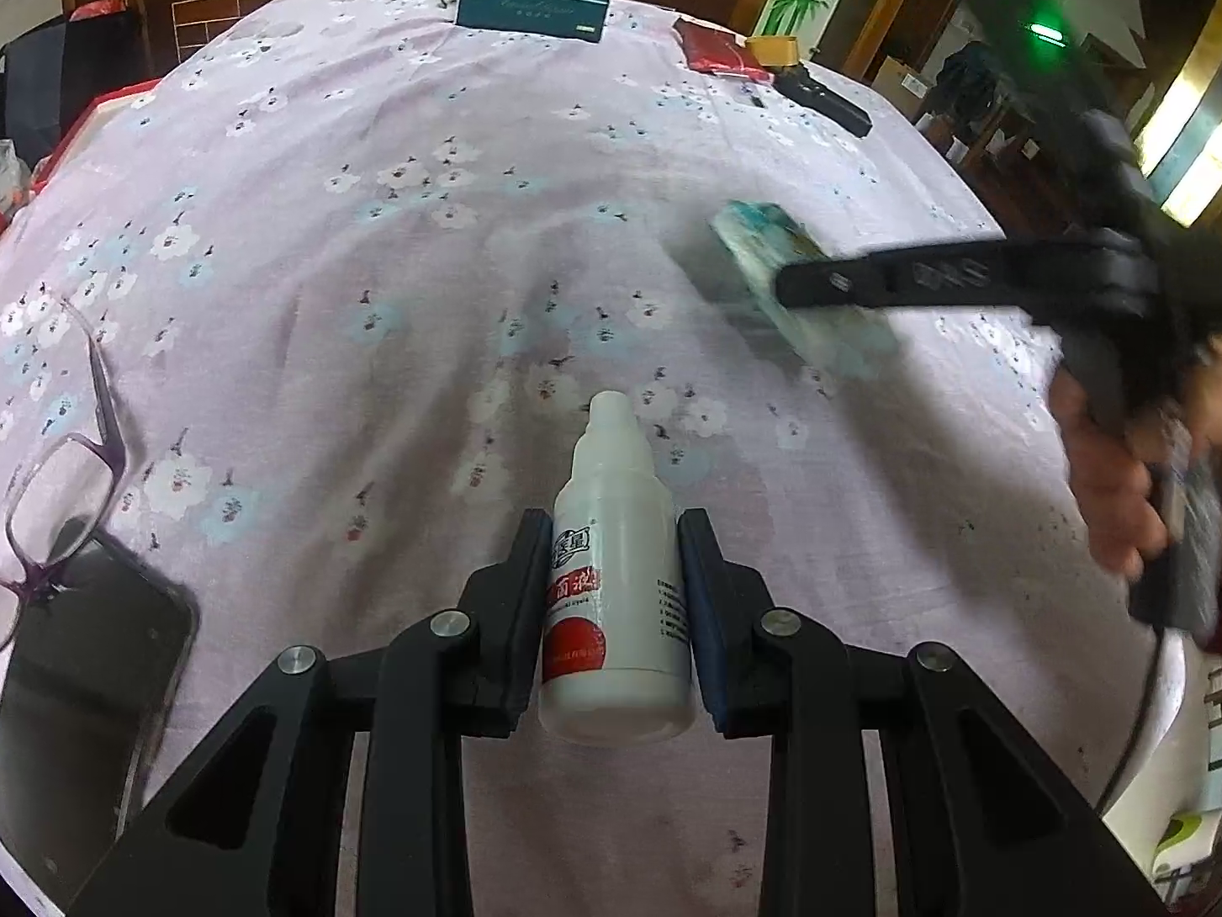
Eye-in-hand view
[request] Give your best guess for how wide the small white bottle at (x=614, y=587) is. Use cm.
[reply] Around 2.7 cm across.
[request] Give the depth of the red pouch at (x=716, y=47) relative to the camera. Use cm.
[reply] Somewhere near 46.7 cm.
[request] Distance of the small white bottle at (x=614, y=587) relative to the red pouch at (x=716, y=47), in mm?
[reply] Around 567 mm, point to point.
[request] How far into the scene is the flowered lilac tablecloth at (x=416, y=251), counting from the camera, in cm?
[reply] The flowered lilac tablecloth at (x=416, y=251) sits about 21.9 cm away.
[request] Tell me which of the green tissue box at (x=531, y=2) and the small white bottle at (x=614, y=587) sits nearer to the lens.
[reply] Looks like the small white bottle.
